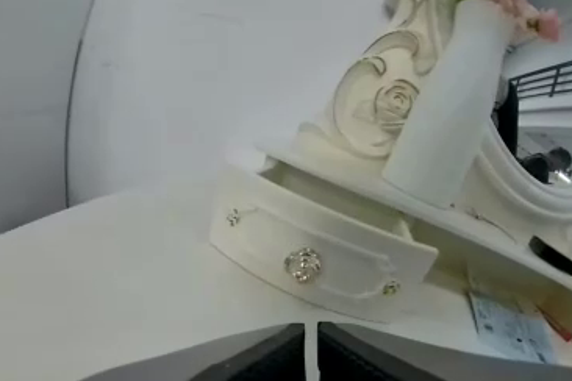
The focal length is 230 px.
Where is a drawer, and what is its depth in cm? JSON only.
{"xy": [322, 244], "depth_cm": 15.8}
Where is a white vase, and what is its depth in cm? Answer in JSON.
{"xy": [436, 145], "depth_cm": 21.8}
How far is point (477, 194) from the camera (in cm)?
30.6
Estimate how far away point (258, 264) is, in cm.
17.3
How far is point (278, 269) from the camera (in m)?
0.168
